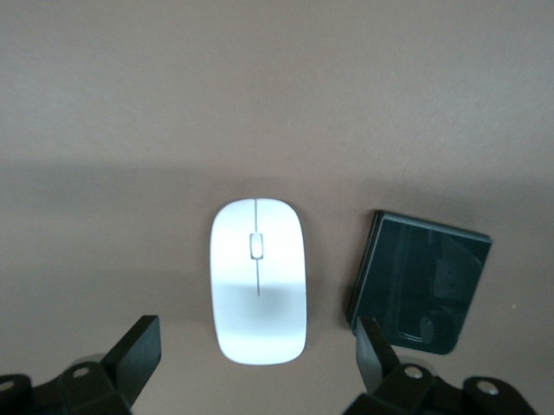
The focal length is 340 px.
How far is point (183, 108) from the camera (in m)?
0.202
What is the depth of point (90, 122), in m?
0.204
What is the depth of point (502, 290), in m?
0.220
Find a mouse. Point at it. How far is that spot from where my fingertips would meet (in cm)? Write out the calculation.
Where the fingertips would meet: at (258, 337), depth ≈ 16.4 cm
Mouse: at (256, 239), depth ≈ 19.8 cm
Ahead = object depth − fingertip depth = 19.8 − 16.4 = 3.4 cm
Right of the fingertips ≈ -0.3 cm
Down from the fingertips ≈ -4.5 cm
Straight-line distance = √(ahead² + right² + down²) = √(3.4² + (-0.3)² + (-4.5)²) = 5.6 cm
